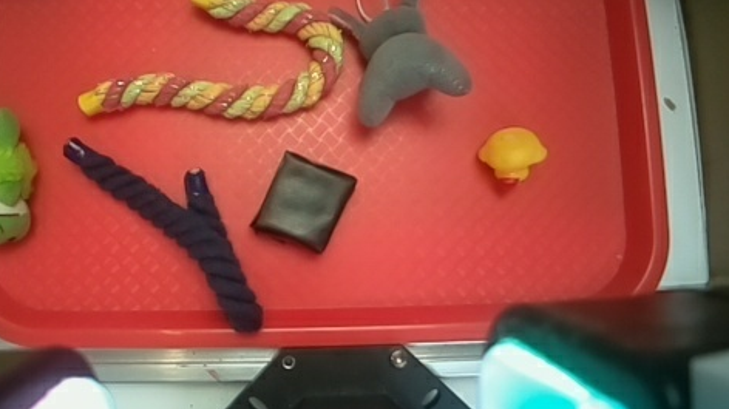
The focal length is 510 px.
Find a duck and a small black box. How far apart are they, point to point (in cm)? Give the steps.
Duck: pixel (511, 155), depth ≈ 29.5 cm
Small black box: pixel (303, 201), depth ≈ 29.4 cm
Offset in the image plane ≈ 12.4 cm
Depth offset = 29.5 − 29.4 = 0.1 cm
Total distance = √(offset in the image plane² + depth offset²) = √(12.4² + 0.1²) = 12.4 cm
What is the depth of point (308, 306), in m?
0.304
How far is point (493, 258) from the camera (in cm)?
30.6
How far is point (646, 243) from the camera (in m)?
0.299
